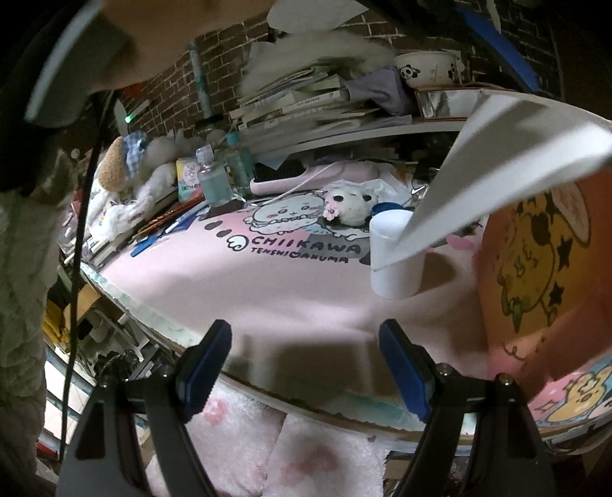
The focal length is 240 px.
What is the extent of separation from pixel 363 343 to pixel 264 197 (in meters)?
0.28

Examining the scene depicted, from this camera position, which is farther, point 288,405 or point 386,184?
point 386,184

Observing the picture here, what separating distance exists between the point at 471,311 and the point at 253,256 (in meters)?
0.20

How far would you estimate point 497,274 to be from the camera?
0.11 meters

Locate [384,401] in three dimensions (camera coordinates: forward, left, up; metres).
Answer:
(0.105, -0.043, -0.077)

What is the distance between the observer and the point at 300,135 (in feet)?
1.11

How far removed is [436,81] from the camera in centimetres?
23.6

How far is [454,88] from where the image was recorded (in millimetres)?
209

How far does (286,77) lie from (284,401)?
1.563 feet

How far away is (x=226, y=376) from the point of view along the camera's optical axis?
0.14 meters

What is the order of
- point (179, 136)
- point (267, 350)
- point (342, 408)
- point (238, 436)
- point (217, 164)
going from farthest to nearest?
point (179, 136) → point (217, 164) → point (238, 436) → point (267, 350) → point (342, 408)

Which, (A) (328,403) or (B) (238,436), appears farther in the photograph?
(B) (238,436)

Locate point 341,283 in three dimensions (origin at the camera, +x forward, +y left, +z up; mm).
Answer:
(184, -28, -19)

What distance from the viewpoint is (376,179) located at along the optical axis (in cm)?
30.7

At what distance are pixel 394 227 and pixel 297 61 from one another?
475mm

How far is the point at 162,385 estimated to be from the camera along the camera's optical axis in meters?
0.06

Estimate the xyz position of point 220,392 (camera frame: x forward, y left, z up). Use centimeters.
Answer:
(27.6, 12.0, -18.8)

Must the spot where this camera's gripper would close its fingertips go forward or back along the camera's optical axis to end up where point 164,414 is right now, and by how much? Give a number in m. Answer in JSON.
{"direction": "back", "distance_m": 0.079}

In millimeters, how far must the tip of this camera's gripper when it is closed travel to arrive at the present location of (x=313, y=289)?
57

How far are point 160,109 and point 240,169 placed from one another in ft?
3.08

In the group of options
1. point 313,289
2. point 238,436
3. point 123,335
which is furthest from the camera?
point 123,335

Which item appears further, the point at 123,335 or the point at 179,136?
the point at 123,335

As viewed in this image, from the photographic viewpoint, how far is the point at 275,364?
13.8 centimetres

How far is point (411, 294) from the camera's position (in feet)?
0.51

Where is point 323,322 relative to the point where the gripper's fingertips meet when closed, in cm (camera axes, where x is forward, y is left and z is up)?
(2.8, -1.1, -0.7)

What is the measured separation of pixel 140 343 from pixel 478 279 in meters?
1.64

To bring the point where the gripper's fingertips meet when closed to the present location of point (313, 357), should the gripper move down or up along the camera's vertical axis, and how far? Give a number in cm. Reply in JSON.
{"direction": "down", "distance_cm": 2.5}
